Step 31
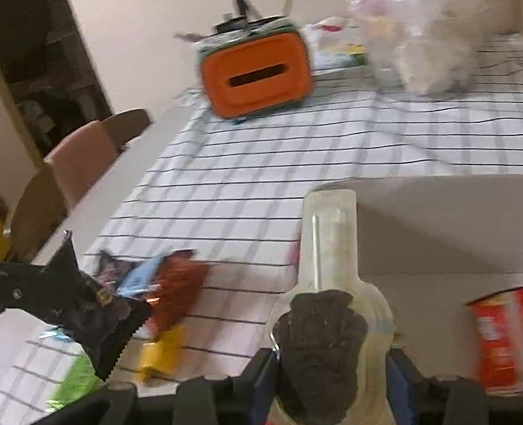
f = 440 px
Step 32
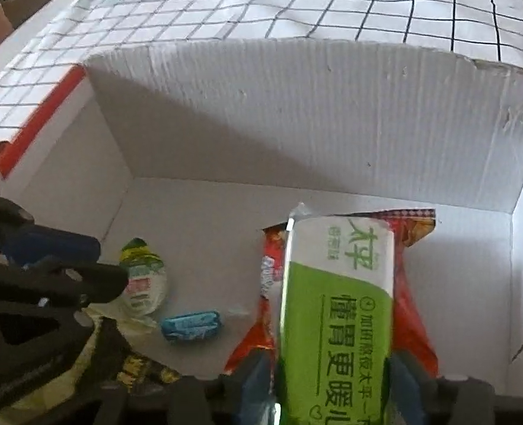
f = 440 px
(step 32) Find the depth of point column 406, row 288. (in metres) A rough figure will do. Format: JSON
{"answer_m": 0.20}

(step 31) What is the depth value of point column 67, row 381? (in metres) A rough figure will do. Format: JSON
{"answer_m": 0.40}

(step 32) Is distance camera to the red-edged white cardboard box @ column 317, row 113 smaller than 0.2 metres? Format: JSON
{"answer": false}

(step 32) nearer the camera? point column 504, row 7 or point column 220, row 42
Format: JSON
{"answer": "point column 220, row 42"}

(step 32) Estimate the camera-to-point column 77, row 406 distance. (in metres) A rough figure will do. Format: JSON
{"answer_m": 0.08}

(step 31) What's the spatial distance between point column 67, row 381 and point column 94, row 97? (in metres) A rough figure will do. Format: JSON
{"answer_m": 3.23}

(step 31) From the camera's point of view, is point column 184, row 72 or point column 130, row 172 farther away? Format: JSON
{"answer": "point column 184, row 72"}

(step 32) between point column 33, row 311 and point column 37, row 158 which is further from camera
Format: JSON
{"answer": "point column 37, row 158"}

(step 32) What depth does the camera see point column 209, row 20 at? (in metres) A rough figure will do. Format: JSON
{"answer_m": 0.49}

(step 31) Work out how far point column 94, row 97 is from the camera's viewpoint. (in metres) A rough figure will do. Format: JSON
{"answer_m": 3.23}

